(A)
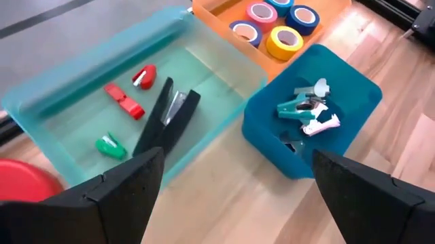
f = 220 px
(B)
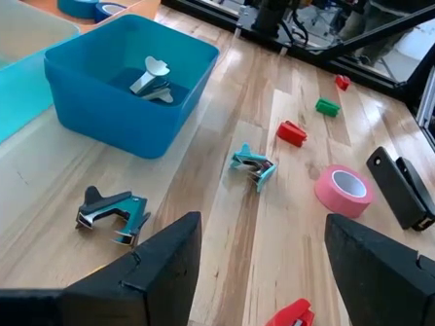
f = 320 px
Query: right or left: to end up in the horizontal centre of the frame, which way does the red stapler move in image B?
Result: Left.
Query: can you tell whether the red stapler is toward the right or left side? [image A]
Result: Left.
